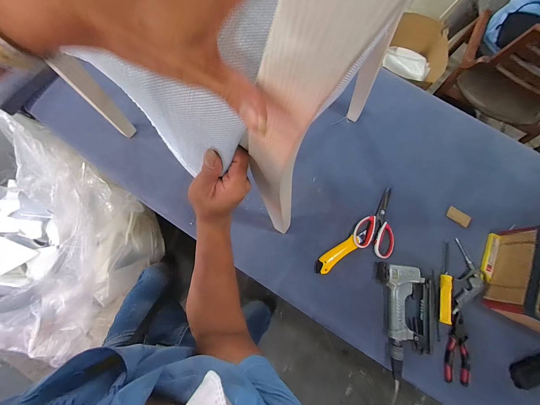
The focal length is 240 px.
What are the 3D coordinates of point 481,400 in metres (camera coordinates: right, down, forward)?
(0.569, 0.534, 0.639)

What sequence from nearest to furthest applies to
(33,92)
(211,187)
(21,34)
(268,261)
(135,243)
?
(21,34), (211,187), (268,261), (33,92), (135,243)

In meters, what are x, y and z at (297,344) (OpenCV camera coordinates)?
(0.142, 0.742, 1.242)

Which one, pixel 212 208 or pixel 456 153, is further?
pixel 456 153

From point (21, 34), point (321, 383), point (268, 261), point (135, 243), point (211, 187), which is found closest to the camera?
point (21, 34)

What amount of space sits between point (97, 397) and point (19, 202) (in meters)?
1.025

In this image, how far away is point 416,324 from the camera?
0.572 m

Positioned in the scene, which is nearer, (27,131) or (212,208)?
(212,208)

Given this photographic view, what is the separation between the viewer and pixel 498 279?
0.668 metres

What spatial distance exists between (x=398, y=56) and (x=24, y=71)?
1.749 metres

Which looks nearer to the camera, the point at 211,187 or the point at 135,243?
the point at 211,187

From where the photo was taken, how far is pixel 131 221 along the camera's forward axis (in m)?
0.960

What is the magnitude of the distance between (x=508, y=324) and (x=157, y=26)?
82.0 centimetres

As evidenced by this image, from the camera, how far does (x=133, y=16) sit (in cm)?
12.2

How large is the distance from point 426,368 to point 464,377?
7.3cm

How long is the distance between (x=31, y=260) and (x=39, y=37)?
45.65 inches

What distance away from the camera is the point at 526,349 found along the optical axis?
0.539 m

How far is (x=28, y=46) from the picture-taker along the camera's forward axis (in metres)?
0.121

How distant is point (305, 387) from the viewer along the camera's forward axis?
3.952 ft

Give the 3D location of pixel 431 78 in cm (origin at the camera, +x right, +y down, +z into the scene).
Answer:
(90.0, -69.2, 132.6)

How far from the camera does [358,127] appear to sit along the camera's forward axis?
0.705m

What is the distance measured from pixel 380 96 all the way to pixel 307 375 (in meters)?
1.320

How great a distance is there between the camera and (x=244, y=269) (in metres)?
0.619
